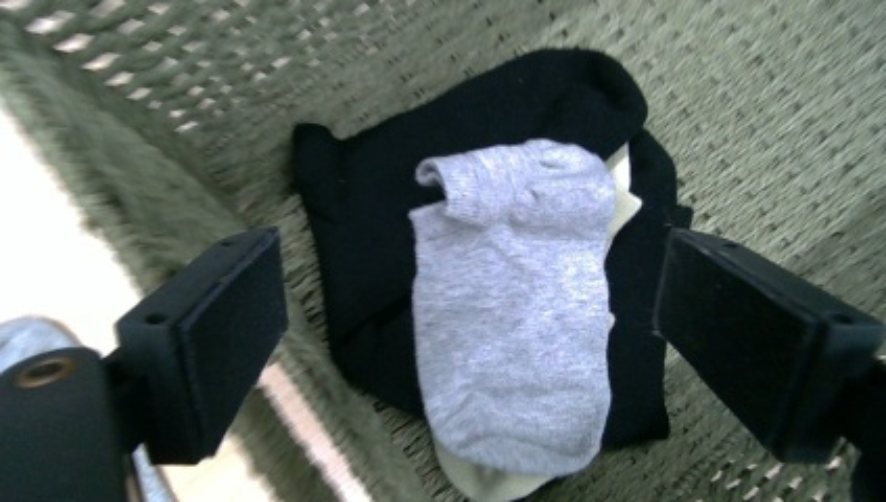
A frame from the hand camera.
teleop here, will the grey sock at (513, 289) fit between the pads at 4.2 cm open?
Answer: Nope
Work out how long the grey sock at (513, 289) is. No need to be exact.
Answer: 12 cm
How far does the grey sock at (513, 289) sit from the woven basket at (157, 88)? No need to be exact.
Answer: 15 cm
